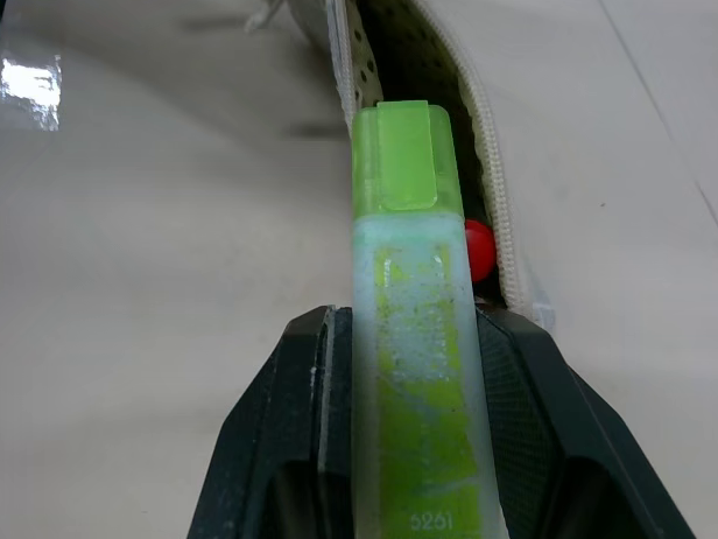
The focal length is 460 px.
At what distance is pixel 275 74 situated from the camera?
24.1 cm

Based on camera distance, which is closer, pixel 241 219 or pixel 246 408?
pixel 246 408

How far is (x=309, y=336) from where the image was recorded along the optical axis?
0.258ft

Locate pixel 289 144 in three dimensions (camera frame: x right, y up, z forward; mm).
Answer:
(-34, 62, 226)

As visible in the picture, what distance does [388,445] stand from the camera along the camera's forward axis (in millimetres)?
79

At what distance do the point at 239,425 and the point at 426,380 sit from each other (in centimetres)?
3.4

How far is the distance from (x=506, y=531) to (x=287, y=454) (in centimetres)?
4.2

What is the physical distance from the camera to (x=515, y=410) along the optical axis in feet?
0.227

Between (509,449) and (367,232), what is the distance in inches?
1.96

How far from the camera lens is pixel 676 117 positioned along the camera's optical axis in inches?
12.29

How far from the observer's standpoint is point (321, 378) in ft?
0.229

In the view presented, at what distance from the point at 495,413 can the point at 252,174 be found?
0.171 meters

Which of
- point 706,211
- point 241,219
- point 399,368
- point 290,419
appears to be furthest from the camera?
point 706,211

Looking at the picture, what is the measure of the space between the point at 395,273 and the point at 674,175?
0.276 m

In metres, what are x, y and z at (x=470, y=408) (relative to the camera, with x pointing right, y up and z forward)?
(0.020, -0.025, 0.081)

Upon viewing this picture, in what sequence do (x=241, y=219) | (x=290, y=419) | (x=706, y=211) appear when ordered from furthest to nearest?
(x=706, y=211) > (x=241, y=219) > (x=290, y=419)

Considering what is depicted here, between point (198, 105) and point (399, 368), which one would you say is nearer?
point (399, 368)

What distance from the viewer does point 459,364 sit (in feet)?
0.274

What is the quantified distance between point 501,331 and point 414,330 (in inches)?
0.63

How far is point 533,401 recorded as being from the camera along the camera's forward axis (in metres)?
0.064

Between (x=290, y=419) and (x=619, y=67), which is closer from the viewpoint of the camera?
(x=290, y=419)

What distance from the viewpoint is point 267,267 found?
0.198 m

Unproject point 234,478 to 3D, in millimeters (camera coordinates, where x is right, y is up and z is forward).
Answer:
(-15, -26, 57)
